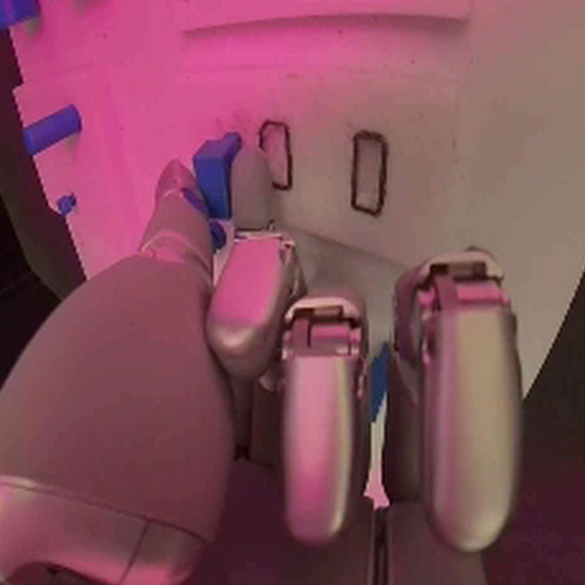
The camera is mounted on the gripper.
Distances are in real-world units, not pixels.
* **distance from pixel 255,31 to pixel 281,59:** 1.4 cm
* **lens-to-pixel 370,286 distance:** 15.2 cm
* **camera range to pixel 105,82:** 17.1 cm
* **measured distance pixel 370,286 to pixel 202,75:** 10.2 cm
